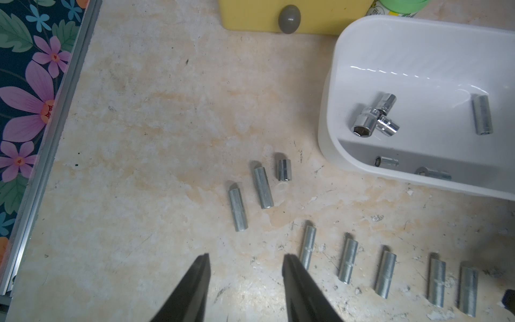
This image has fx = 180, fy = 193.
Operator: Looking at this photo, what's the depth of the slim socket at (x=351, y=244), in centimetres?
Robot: 21.3 cm
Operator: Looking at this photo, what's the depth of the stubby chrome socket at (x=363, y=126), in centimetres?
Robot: 22.0 cm
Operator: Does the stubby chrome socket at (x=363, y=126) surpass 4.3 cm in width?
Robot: No
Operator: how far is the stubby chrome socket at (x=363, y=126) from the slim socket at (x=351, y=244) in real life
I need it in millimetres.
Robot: 133 mm
